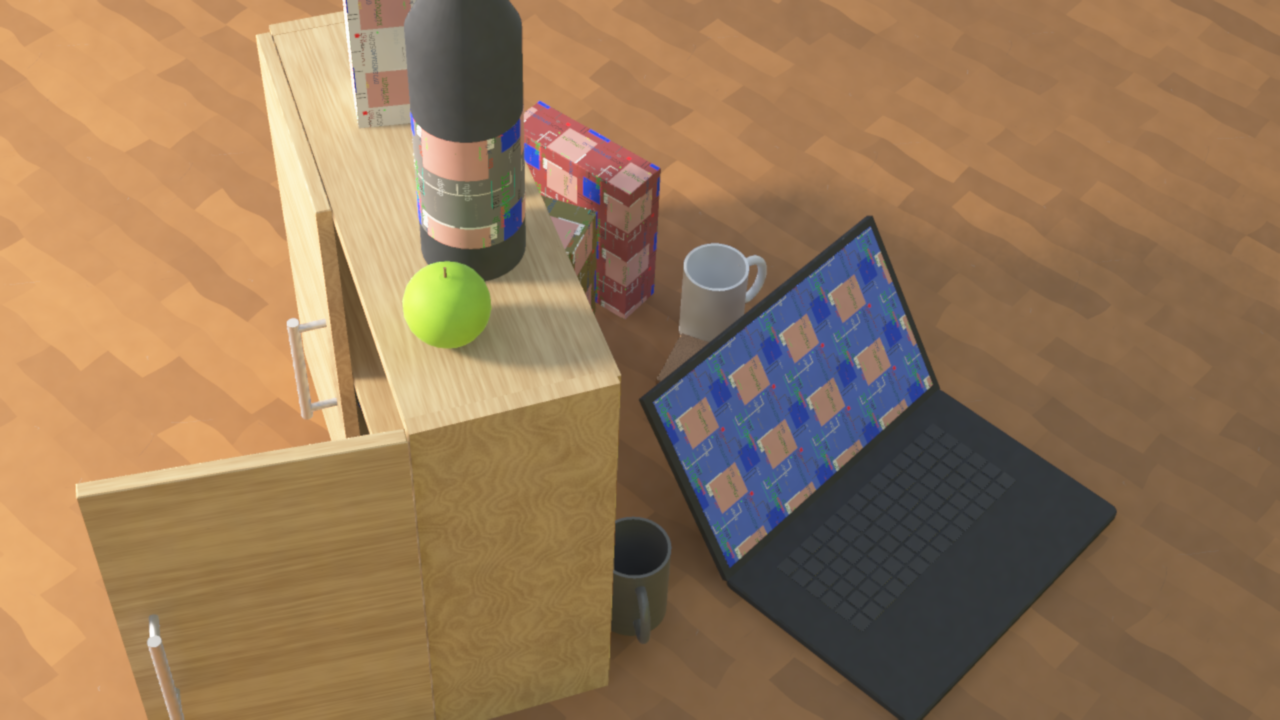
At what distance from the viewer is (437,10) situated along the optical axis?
1.361 meters

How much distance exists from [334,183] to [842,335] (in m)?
0.606

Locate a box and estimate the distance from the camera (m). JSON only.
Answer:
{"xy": [604, 190], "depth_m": 2.012}

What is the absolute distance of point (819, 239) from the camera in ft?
7.324

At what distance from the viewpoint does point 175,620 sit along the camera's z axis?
153.4 cm

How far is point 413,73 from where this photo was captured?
4.601ft

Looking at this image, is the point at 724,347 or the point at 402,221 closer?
the point at 402,221

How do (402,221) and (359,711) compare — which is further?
(359,711)

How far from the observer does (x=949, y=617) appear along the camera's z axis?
1.873m

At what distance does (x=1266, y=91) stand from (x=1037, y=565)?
865mm

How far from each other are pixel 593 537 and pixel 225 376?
2.025 ft

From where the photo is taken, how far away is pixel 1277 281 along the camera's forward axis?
221.2 centimetres

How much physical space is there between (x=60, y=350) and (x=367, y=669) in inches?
25.48

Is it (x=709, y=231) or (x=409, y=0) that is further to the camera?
(x=709, y=231)

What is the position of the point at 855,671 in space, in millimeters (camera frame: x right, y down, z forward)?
(210, 303, 1828)

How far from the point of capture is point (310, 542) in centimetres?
150.0

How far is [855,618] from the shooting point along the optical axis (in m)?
1.867

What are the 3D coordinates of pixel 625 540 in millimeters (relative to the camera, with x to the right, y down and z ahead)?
(-14, 178, 1855)
